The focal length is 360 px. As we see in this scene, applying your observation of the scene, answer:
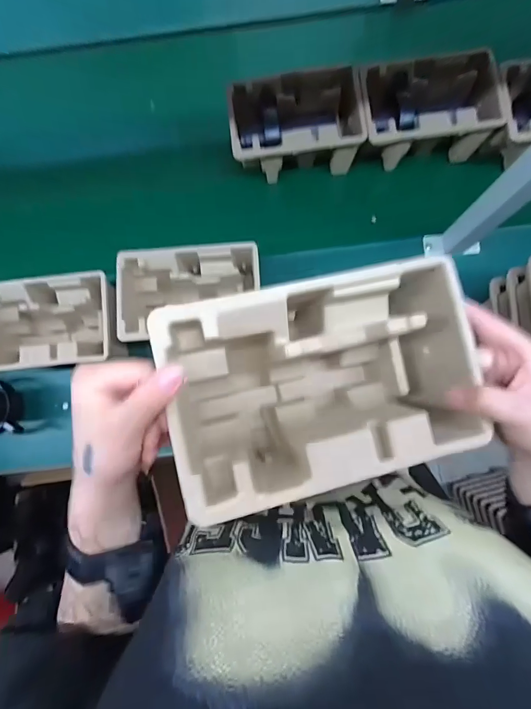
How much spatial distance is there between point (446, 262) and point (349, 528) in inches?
8.09

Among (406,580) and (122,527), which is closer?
(406,580)

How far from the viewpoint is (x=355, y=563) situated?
0.224 meters

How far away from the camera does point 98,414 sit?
0.231 meters

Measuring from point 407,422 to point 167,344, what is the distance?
6.85 inches

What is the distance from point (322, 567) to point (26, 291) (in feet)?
1.996

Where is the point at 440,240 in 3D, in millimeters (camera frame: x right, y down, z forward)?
(317, -205, 651)

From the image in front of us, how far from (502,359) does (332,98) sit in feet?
1.863

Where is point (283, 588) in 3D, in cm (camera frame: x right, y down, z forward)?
(1.1, 13.7, 21.1)

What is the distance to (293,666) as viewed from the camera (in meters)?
0.172

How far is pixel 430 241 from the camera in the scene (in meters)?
0.667

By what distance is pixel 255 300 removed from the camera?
0.245 meters

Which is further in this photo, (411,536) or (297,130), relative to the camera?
(297,130)

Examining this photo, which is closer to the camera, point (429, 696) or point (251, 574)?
point (429, 696)

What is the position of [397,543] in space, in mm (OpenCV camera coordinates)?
(87, 124, 236)

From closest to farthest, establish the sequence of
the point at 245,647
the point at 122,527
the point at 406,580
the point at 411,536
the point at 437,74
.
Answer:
the point at 245,647, the point at 406,580, the point at 411,536, the point at 122,527, the point at 437,74

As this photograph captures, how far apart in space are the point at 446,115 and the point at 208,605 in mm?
744

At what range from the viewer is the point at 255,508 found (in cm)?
23.3

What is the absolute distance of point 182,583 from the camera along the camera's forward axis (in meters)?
0.230

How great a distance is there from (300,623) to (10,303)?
2.076 feet

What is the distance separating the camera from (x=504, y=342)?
266mm

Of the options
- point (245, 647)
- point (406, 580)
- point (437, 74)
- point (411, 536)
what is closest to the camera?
point (245, 647)

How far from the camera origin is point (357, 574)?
0.215m
